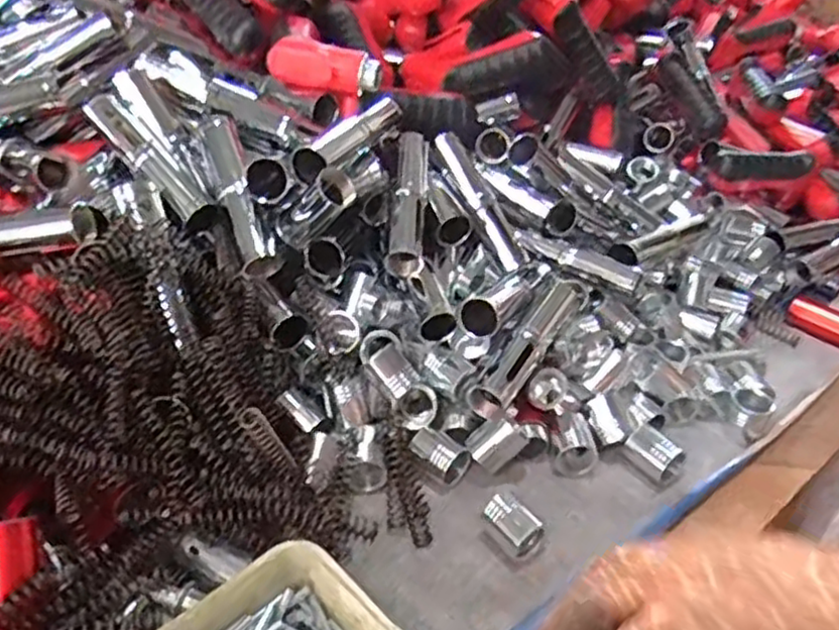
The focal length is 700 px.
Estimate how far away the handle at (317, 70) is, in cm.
54.4
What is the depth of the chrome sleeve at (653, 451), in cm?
48.5
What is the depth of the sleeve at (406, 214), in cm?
53.1
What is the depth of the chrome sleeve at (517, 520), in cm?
42.8
